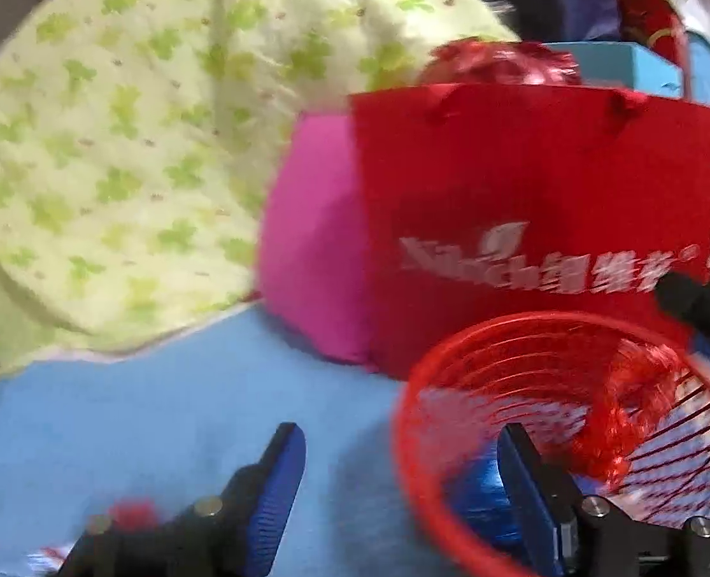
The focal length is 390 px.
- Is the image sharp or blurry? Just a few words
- Somewhat blurry overall
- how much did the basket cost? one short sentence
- I can't tell its price from a photo.
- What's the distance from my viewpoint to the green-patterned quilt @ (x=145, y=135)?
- 838 millimetres
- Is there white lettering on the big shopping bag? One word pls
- Yes
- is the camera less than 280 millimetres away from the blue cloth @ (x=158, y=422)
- No
